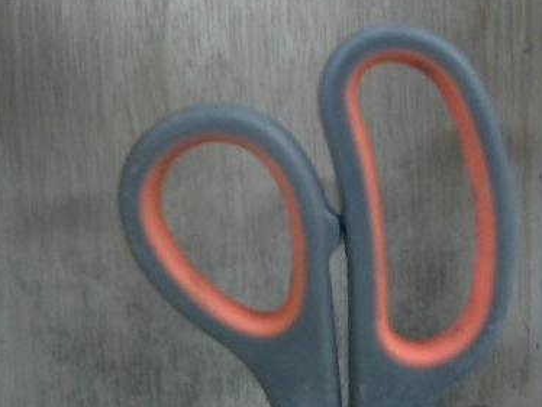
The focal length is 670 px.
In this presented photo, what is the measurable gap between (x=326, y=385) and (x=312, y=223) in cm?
3.4

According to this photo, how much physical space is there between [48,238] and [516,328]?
5.30 inches

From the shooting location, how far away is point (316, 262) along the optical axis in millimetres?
127

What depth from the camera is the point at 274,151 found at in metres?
0.12

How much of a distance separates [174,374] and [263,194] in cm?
5.7

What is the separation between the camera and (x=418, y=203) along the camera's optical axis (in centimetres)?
18.7

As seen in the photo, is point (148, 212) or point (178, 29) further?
point (178, 29)

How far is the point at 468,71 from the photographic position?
139 mm

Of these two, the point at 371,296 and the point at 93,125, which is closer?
the point at 371,296

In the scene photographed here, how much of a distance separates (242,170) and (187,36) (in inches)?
1.51

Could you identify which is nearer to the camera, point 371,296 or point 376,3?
point 371,296

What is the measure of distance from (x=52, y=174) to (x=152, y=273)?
7.3 centimetres

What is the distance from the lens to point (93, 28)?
0.18 meters

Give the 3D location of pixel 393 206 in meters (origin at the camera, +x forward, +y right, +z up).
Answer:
(0.187, 0.034, -0.001)

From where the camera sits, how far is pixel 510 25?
0.18 meters

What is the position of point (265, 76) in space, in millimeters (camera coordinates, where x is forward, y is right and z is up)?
(182, -1, 34)

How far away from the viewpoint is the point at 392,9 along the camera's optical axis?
0.18 m

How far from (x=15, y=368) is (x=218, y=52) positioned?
10.4cm

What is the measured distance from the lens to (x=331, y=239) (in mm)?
128

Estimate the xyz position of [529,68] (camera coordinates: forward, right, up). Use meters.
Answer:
(0.185, 0.072, 0.037)

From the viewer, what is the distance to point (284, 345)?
0.426 ft
